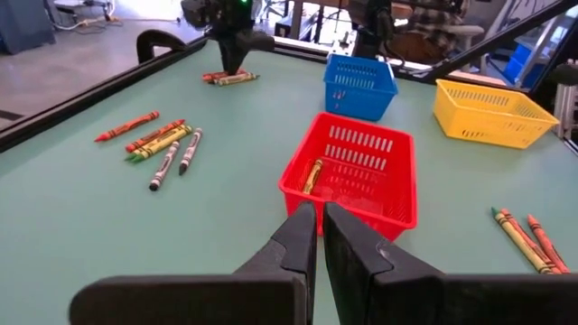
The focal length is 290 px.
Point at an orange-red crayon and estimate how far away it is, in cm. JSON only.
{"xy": [145, 118], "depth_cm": 40.5}
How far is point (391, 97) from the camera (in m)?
0.446
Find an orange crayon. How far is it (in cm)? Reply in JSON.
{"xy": [538, 231], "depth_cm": 30.4}
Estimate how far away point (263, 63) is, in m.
0.652
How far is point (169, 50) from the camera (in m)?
0.606
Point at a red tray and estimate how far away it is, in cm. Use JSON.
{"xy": [366, 179], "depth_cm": 35.7}
